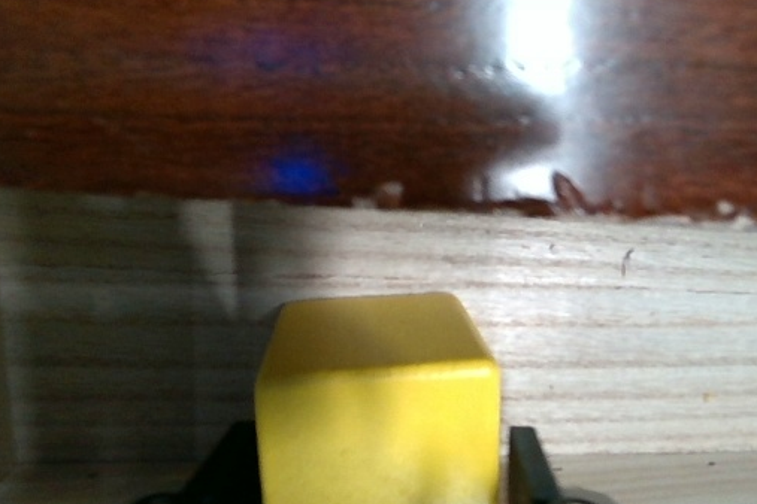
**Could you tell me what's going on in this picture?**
A yellow block sits between dark gripper fingers over a pale, grained wood surface, with a glossy reddish-brown wooden surface along the top.

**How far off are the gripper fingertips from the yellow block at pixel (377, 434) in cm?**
5.1cm

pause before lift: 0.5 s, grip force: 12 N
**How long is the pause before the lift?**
The pause before the lift is 0.5 s.

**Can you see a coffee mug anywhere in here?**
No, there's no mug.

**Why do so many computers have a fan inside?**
The fan moves air over the hot parts to keep them from overheating.

